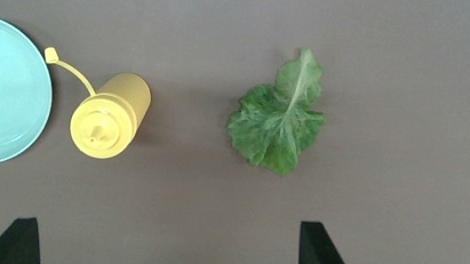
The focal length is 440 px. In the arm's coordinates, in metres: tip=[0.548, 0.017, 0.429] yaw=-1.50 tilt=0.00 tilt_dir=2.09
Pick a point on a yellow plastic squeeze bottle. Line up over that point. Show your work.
Yellow plastic squeeze bottle: at (106, 120)
Where the gripper would land: (192, 78)
Error right in the picture: about -0.080 m
Error up in the picture: about -0.016 m
Picture right, in the arm's axes = (cos(yaw), sin(yaw)) = (cos(-1.50), sin(-1.50)) = (0.071, -0.997)
Picture up, in the arm's axes = (-sin(yaw), cos(yaw)) = (0.997, 0.071)
Move = error right * picture right + error up * picture up = -0.080 * (0.071, -0.997) + (-0.016) * (0.997, 0.071) = (-0.022, 0.079) m
Goal = tip + move = (0.548, 0.017) + (-0.022, 0.079) = (0.526, 0.096) m
Length of the move = sqrt((-0.022)^2 + 0.079^2) = 0.082 m
Already lined up (within 0.02 m)? 0.082 >= 0.02, so no
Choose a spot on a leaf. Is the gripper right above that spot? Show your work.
Leaf: at (275, 126)
Where the gripper would land: (192, 78)
Error right in the picture: about 0.107 m
Error up in the picture: about -0.063 m
Picture right, in the arm's axes = (cos(yaw), sin(yaw)) = (cos(-1.50), sin(-1.50)) = (0.071, -0.997)
Picture up, in the arm's axes = (-sin(yaw), cos(yaw)) = (0.997, 0.071)
Move = error right * picture right + error up * picture up = 0.107 * (0.071, -0.997) + (-0.063) * (0.997, 0.071) = (-0.055, -0.111) m
Goal = tip + move = (0.548, 0.017) + (-0.055, -0.111) = (0.493, -0.094) m
Length of the move = sqrt((-0.055)^2 + (-0.111)^2) = 0.124 m
Lined up (within 0.02 m)? 0.124 >= 0.02, so no
